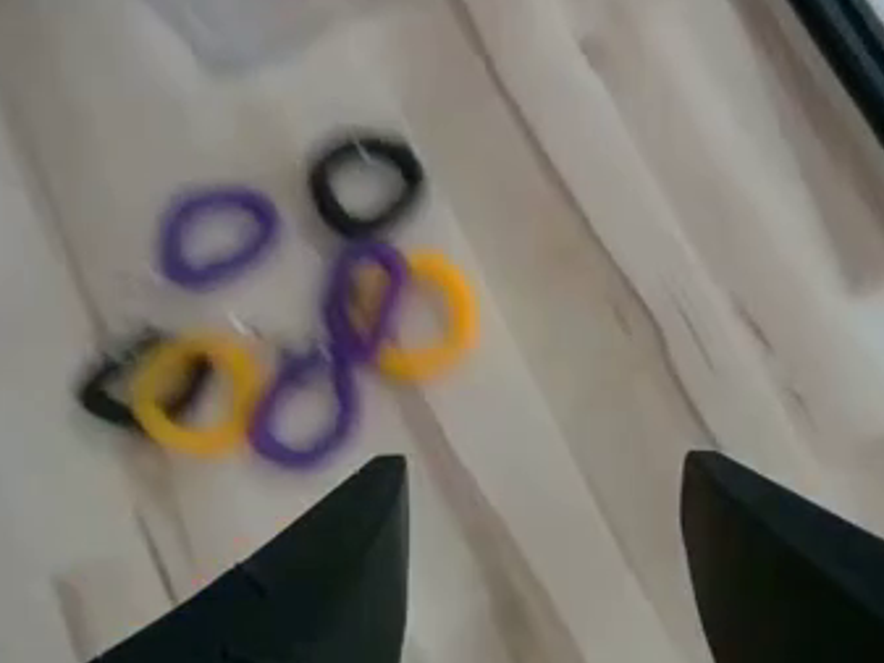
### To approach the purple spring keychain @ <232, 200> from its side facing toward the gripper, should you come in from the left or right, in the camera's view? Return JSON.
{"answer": "right"}

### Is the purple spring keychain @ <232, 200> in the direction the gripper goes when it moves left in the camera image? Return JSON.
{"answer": "yes"}

